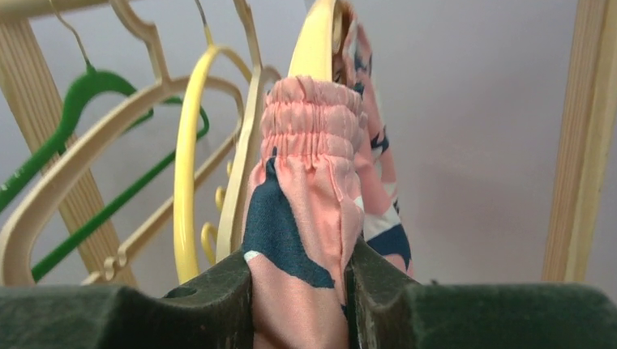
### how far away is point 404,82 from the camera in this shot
It's roughly 51.6 cm from the lens.

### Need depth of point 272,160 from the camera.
About 10.8 cm from the camera.

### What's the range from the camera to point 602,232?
About 36.5 cm from the camera.

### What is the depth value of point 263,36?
About 65.1 cm.

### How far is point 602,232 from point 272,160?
approx 42.6 cm

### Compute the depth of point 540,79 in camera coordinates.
I'd estimate 35.8 cm.

